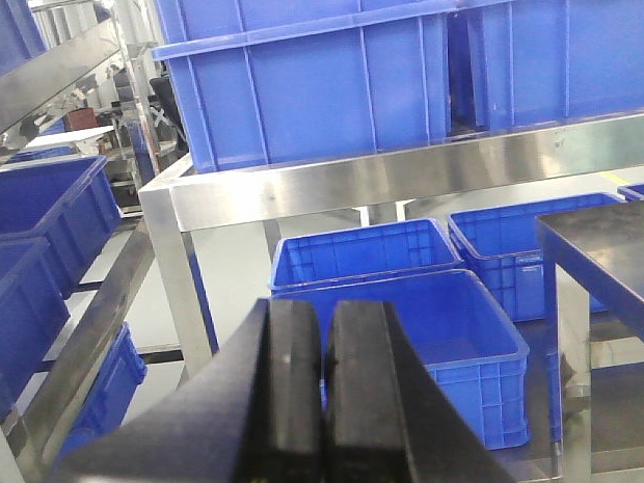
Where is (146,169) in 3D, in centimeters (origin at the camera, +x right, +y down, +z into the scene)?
(-43.7, -17.9, 126.8)

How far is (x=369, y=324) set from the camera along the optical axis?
102 mm

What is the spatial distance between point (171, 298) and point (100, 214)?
59.3 centimetres

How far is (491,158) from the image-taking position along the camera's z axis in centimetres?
57.2

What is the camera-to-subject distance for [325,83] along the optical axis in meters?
0.596

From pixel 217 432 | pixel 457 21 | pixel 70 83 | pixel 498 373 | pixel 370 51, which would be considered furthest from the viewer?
pixel 70 83

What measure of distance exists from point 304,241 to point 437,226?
341 mm

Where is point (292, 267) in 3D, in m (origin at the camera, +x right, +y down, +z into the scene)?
(-0.078, 0.068, 1.359)

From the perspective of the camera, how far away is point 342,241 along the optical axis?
1362 mm

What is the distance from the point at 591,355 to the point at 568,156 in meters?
0.242

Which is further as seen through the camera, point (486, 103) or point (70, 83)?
point (70, 83)

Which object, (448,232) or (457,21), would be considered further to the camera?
(448,232)

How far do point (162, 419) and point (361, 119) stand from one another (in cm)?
57.0

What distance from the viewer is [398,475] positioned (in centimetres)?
7.2

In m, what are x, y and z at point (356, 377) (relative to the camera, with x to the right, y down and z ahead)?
(0.006, 0.023, 0.088)

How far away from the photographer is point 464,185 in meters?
0.585

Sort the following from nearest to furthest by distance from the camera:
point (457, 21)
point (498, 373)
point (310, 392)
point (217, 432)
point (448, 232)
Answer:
point (217, 432) → point (310, 392) → point (457, 21) → point (498, 373) → point (448, 232)

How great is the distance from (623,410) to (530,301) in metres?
0.340

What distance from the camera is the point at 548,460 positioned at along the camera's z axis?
0.790 metres

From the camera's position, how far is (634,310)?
1.402 feet

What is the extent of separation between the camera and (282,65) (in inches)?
23.18

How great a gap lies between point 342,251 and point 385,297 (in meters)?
0.345

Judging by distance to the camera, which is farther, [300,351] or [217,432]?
[300,351]
